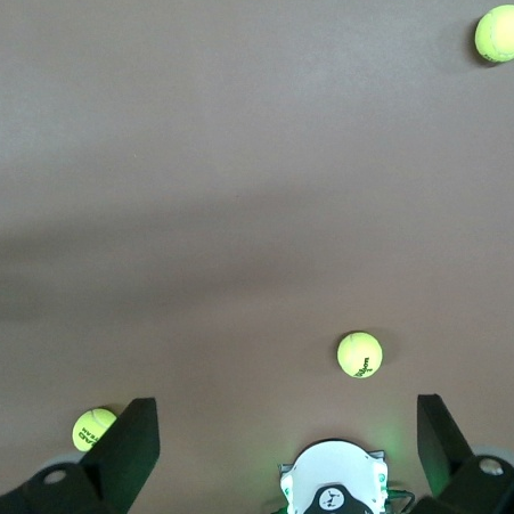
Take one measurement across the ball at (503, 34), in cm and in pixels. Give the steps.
Physical size ≈ 6.5 cm
Edges: (503, 5), (503, 60)
Apparent size = 60 − 5 = 55 px
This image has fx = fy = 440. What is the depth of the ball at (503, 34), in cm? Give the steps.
Depth = focal length × physical size ÷ apparent size = 440 × 6.5 ÷ 55 = 52.0 cm
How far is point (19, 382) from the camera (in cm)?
71.6
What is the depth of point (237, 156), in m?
0.621
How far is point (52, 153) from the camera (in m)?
0.615
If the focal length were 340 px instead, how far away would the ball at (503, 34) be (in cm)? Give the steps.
Depth = focal length × physical size ÷ apparent size = 340 × 6.5 ÷ 55 = 40.2 cm
